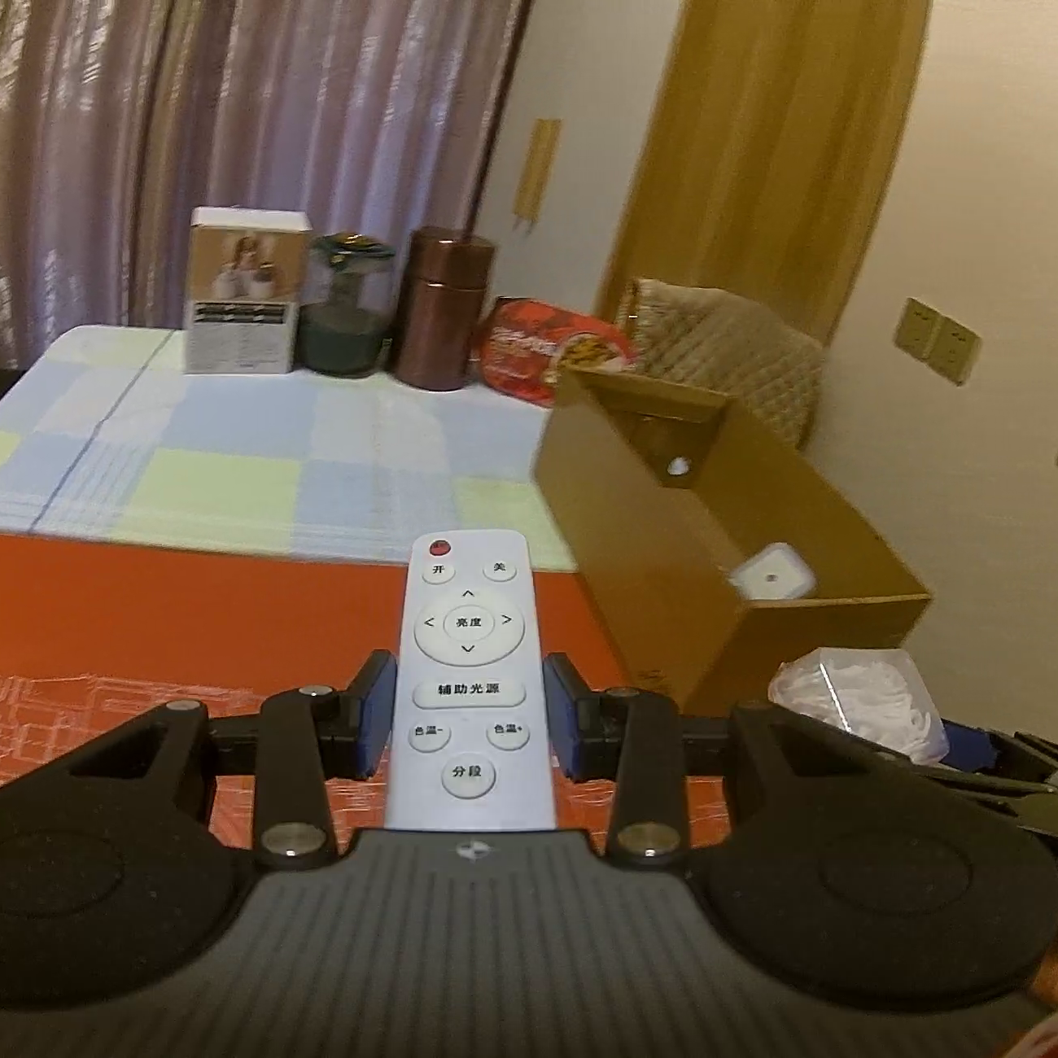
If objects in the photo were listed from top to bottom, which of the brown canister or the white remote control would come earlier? The brown canister.
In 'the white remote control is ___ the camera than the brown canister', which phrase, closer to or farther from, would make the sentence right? Closer to.
